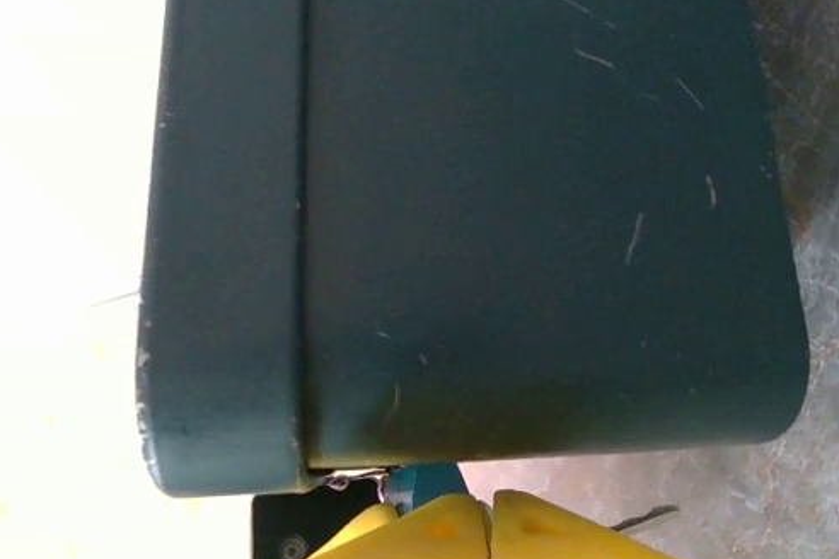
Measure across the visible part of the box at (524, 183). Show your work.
True span ≈ 7.5 cm
Opposite edges: (152, 183), (780, 183)
Span in pixels = 780 − 152 = 628 px
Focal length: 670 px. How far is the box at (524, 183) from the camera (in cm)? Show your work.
Distance from the camera = focal length × true span ÷ span in pixels = 670 × 7.5 ÷ 628 = 8.0 cm
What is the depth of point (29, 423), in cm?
73.7
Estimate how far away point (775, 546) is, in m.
0.168
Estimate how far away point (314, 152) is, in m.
0.075
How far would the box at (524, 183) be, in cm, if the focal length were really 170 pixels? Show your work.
Distance from the camera = focal length × true span ÷ span in pixels = 170 × 7.5 ÷ 628 = 2.0 cm
